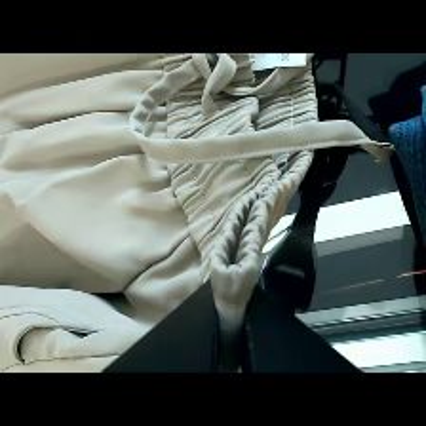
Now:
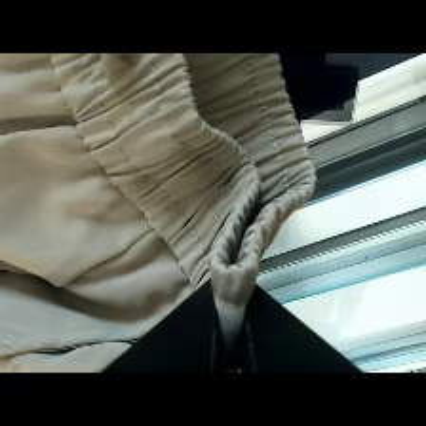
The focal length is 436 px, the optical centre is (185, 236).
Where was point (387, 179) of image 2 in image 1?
[363, 342]
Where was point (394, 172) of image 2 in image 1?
[369, 338]
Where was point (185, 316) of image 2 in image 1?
on the gripper
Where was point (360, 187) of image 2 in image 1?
[344, 343]
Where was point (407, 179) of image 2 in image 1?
[377, 345]
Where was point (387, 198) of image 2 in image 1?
[362, 355]
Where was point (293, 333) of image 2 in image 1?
on the gripper
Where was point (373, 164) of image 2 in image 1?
[355, 330]
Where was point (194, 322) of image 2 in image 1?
on the gripper
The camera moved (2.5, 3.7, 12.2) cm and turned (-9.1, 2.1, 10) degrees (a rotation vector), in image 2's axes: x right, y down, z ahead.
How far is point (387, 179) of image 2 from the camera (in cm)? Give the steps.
Match in image 1: (363, 342)
Lens distortion: small
Without the rotation = (363, 342) rotated by (9.1, -2.1, -10) degrees = (351, 240)
Parallax in y = 240 − 179 = 61 px
Pixels from centre = 240 − 236 = 4 px
Depth = (focal length × move down − pixels from centre × move ahead) / parallax = (436 × 3.7 − 4 × 12.2) / 61 = (1613.2 − 48.8) / 61 = 1564.4 / 61 = 25.6 cm
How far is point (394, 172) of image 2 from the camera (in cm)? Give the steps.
Match in image 1: (369, 338)
Lens distortion: small
Without the rotation = (369, 338) rotated by (9.1, -2.1, -10) degrees = (356, 236)
Parallax in y = 236 − 172 = 64 px
Pixels from centre = 236 − 236 = 0 px
Depth = (focal length × move down − pixels from centre × move ahead) / parallax = (436 × 3.7 − 0 × 12.2) / 64 = (1613.2 − 0) / 64 = 1613.2 / 64 = 25.2 cm
